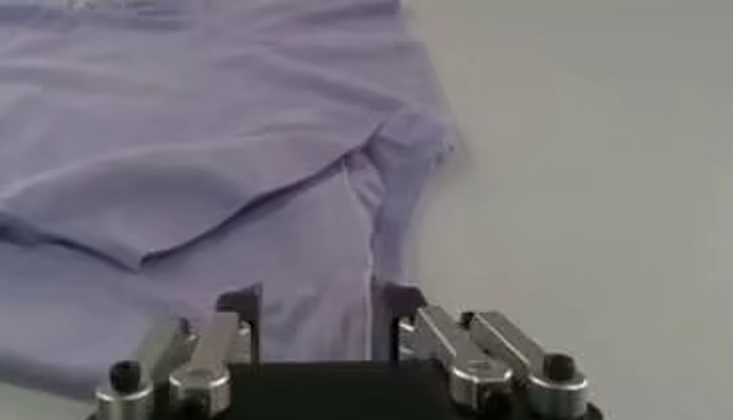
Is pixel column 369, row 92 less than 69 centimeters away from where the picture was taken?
yes
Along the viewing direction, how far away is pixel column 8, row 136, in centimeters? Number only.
35.4
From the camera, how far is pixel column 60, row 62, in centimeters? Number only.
40.9
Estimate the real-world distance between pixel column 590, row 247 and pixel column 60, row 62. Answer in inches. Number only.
13.2
